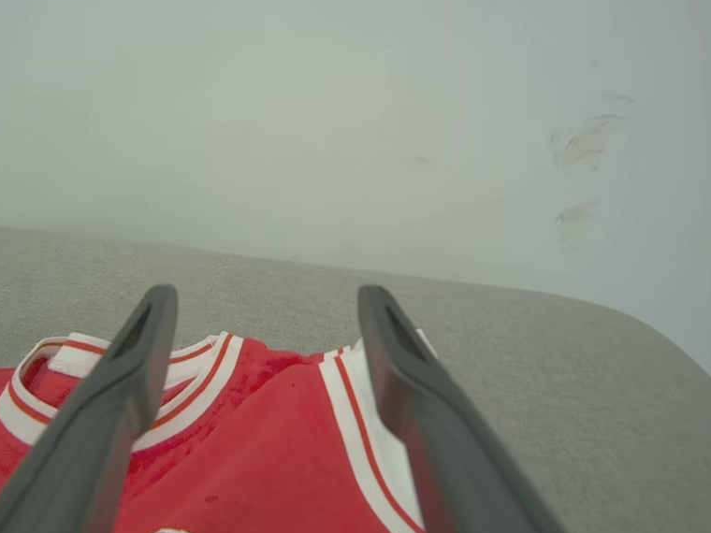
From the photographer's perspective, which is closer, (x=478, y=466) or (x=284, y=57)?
(x=478, y=466)

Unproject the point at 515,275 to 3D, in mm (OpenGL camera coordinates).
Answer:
(211, -12, -669)

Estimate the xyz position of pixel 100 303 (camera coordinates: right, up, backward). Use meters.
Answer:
(-0.194, -0.028, -0.318)

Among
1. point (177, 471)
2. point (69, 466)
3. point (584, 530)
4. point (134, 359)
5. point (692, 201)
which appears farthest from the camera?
point (692, 201)

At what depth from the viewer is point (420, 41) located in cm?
54.0

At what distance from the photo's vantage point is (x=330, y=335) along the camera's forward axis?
33.8 cm

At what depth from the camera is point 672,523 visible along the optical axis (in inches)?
10.08

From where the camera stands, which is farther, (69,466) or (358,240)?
(358,240)

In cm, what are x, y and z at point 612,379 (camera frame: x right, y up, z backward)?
(18.2, -8.1, -36.5)

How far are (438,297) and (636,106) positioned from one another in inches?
14.10

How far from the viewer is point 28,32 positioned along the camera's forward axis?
495mm

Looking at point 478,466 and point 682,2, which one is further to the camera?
point 682,2

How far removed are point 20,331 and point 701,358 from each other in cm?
85.9

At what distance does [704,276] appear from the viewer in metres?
0.681

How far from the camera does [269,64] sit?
536 millimetres

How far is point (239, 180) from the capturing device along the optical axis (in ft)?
1.938

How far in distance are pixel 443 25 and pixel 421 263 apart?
0.290 meters

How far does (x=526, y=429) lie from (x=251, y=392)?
0.166m

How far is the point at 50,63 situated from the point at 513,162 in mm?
592

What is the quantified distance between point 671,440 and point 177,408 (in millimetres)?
301

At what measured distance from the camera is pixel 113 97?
535mm

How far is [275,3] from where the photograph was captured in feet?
1.676

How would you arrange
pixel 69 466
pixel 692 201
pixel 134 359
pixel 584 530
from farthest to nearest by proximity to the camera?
pixel 692 201 → pixel 584 530 → pixel 134 359 → pixel 69 466
